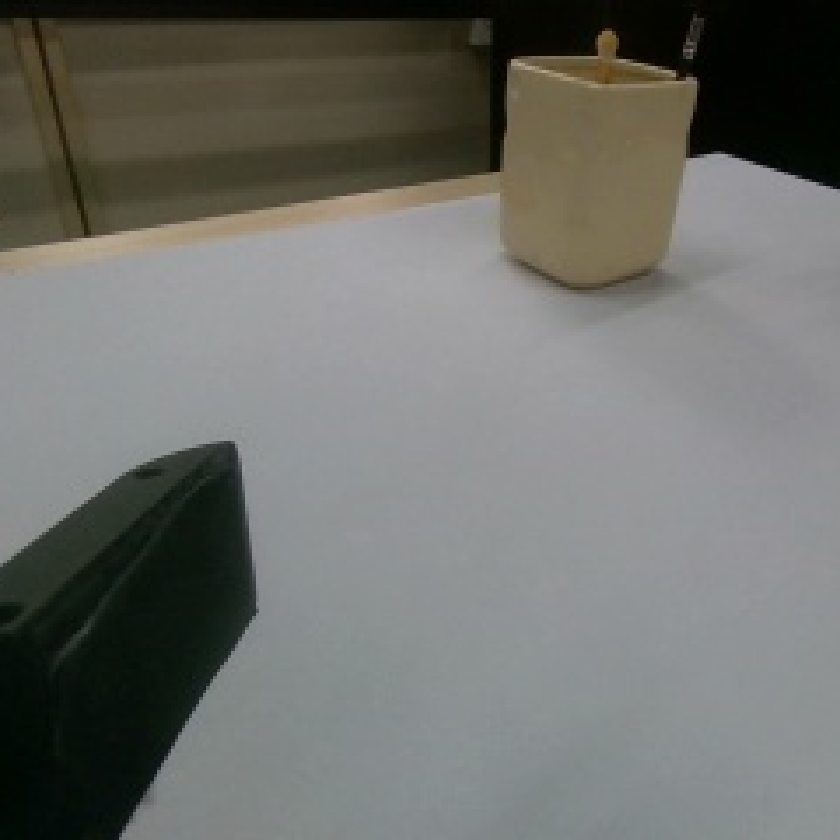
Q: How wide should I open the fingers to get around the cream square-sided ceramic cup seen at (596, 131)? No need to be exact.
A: approx. 99 mm
